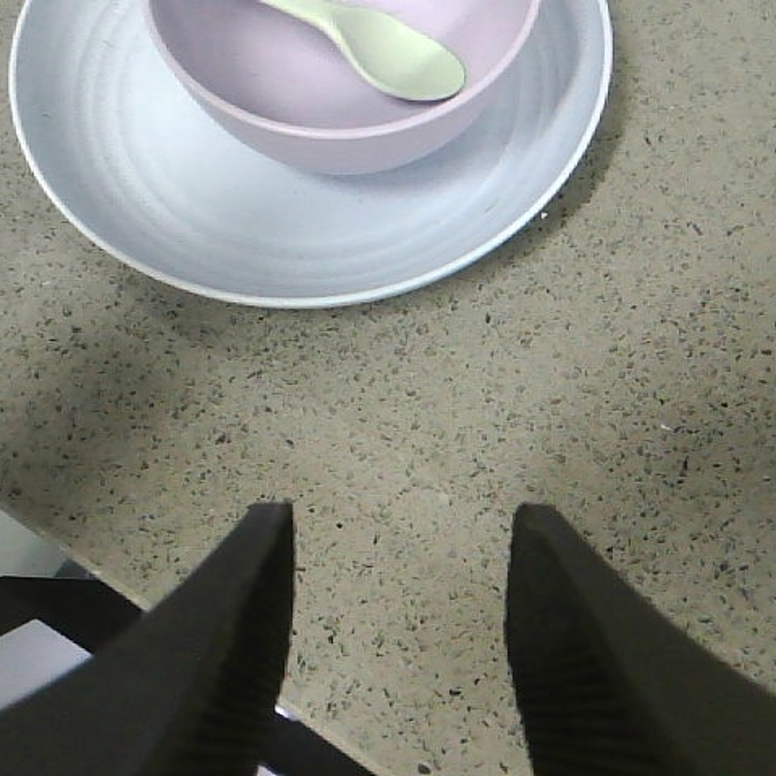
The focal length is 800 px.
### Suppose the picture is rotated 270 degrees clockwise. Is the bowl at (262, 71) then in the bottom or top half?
bottom

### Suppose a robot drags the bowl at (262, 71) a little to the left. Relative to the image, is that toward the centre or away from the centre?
away from the centre

